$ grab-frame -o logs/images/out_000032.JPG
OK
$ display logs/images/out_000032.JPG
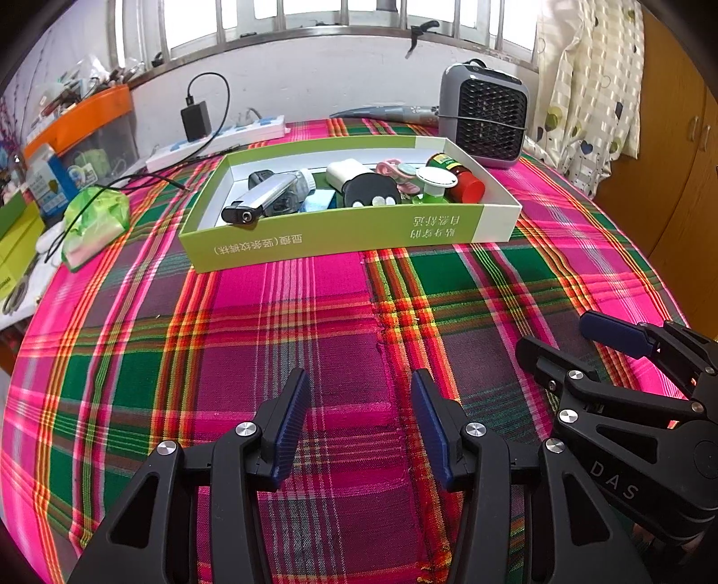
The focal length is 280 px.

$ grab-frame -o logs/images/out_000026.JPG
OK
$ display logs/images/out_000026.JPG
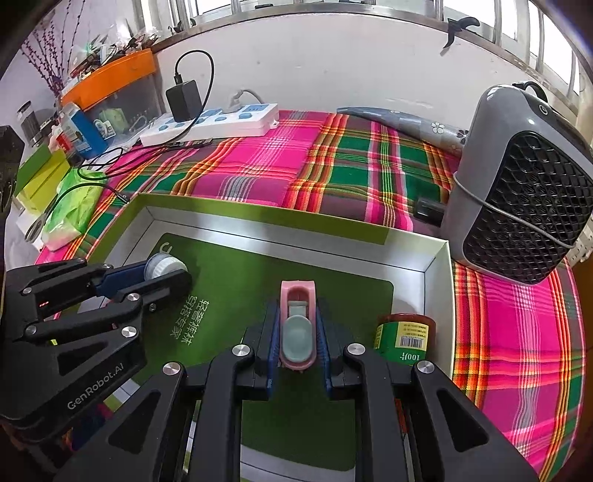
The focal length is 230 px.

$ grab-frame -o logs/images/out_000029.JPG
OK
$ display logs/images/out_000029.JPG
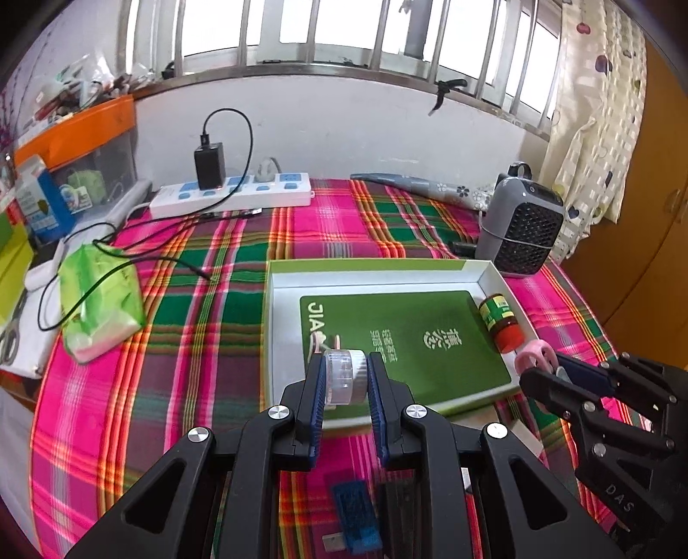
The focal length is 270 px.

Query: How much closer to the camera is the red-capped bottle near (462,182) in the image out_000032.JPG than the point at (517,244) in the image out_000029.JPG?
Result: 60 mm
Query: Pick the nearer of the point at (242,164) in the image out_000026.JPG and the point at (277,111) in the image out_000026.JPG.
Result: the point at (242,164) in the image out_000026.JPG
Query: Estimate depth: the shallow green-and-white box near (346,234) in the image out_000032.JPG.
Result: 168 mm
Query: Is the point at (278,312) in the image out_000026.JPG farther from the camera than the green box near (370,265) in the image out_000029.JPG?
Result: nope
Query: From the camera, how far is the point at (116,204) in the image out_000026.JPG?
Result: 223 mm
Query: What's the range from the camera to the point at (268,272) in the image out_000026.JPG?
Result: 146 mm
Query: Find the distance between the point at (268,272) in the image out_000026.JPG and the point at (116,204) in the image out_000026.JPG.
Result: 237 mm
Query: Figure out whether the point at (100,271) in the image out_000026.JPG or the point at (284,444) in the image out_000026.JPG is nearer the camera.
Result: the point at (284,444) in the image out_000026.JPG
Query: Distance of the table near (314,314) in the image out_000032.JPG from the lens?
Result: 150 mm
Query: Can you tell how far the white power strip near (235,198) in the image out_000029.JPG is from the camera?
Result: 336 mm
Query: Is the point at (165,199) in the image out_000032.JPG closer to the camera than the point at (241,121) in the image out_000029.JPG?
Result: yep
